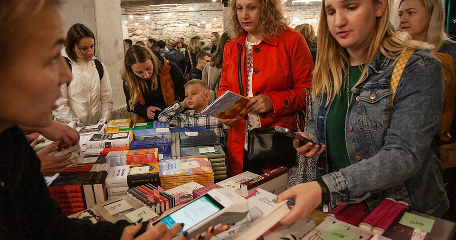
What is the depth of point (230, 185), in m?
1.63
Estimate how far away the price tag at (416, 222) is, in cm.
109.7
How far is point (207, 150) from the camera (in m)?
2.17
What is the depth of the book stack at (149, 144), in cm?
221.5
